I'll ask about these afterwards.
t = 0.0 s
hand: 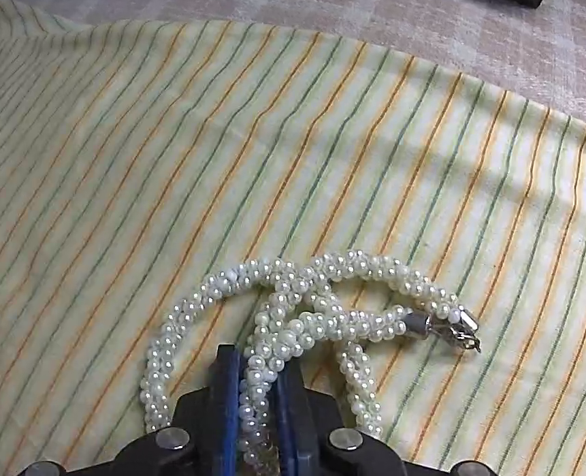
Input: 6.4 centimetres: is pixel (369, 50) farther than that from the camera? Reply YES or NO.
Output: YES.
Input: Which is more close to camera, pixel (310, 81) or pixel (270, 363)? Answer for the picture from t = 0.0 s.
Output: pixel (270, 363)
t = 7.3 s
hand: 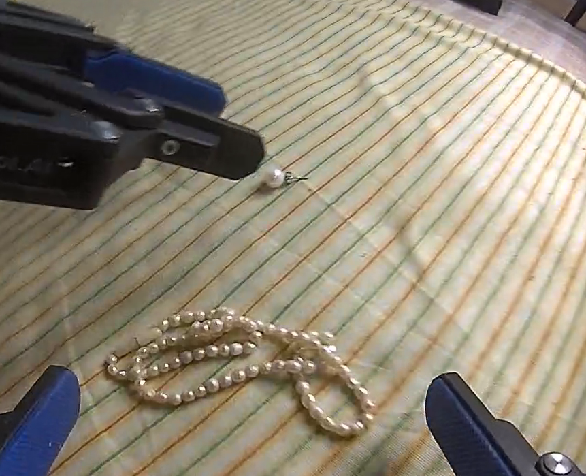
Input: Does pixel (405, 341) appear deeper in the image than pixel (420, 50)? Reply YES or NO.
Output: NO.
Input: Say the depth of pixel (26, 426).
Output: Its depth is about 7.0 centimetres.
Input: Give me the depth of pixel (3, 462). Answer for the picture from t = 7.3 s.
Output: About 5.8 centimetres from the camera.
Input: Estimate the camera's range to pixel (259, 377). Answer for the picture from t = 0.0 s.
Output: Somewhere near 9.6 centimetres.
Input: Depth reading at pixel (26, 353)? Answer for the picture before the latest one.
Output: Looks like 11.0 centimetres.
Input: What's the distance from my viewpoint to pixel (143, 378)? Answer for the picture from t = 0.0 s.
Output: 10.6 centimetres.
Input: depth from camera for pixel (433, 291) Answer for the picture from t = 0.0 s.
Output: Its depth is about 10.4 centimetres.
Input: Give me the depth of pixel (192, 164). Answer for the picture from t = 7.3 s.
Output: Somewhere near 12.3 centimetres.
